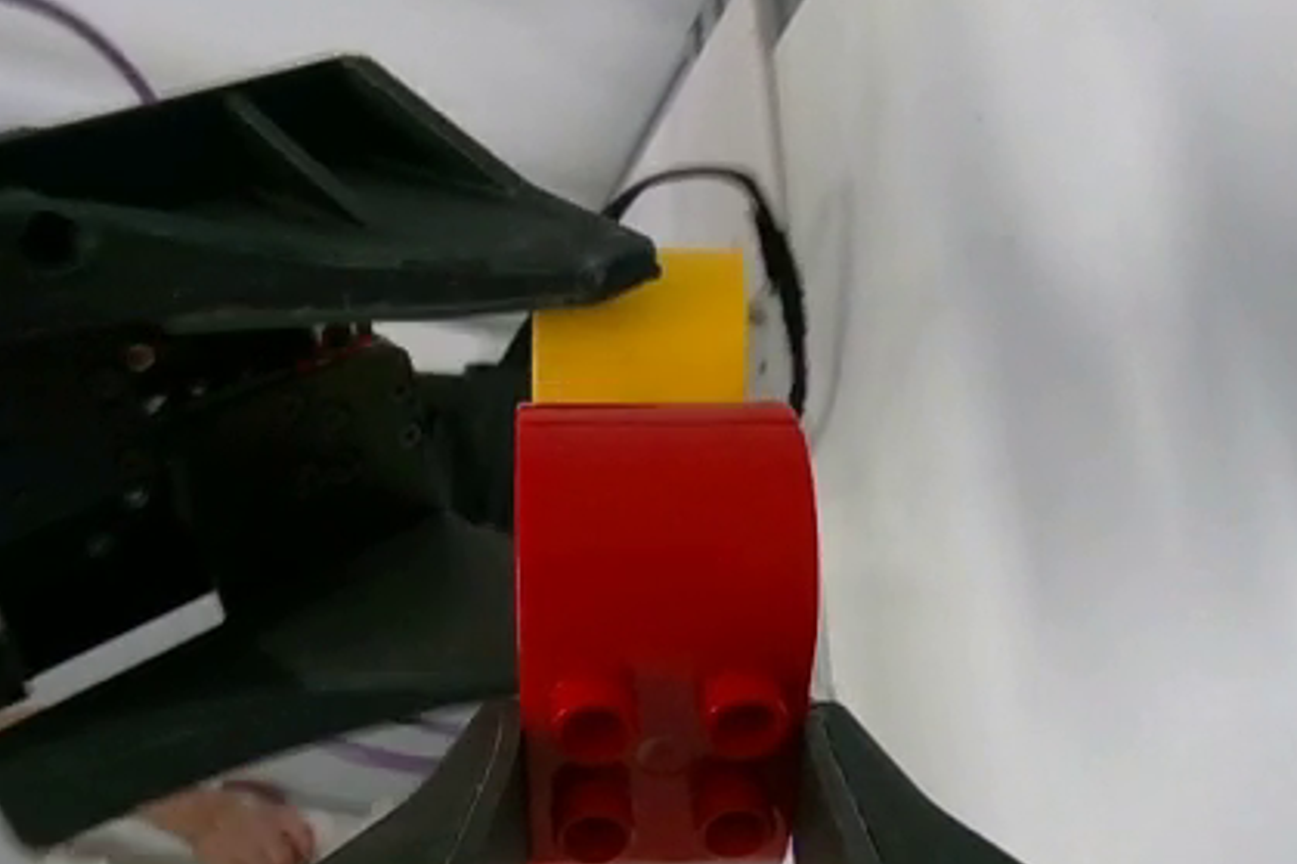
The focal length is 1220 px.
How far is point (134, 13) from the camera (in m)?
0.719
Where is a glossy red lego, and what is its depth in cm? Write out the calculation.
Position in the image: (663, 515)
Opposite edges: (518, 641), (815, 641)
Apparent size = 815 - 518 = 297 px
Real size: about 3.2 cm
Distance = focal length * real size / apparent size = 1220 * 3.2 / 297 = 13.1 cm
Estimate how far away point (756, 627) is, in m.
0.130
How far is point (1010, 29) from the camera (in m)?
0.424
